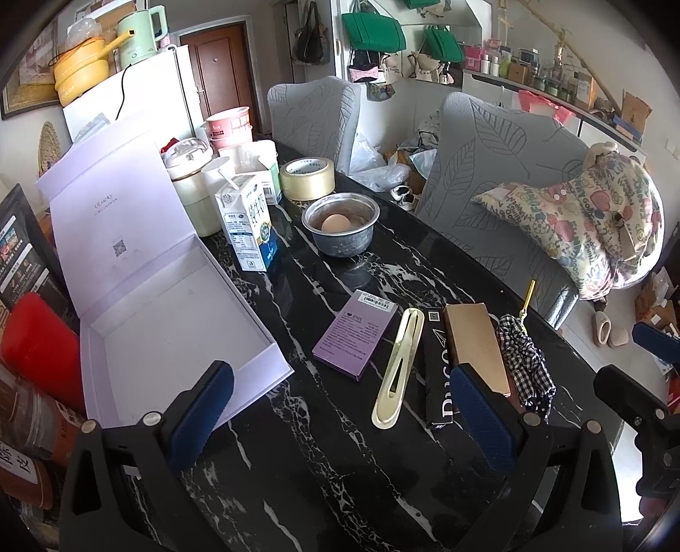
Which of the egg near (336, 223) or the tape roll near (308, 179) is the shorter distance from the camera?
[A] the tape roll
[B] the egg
[B]
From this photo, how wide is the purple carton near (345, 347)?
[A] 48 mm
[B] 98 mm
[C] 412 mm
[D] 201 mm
[A]
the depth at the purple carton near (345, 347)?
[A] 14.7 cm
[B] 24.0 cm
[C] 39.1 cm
[B]
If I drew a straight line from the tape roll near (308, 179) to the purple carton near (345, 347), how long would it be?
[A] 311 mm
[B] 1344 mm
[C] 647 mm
[A]
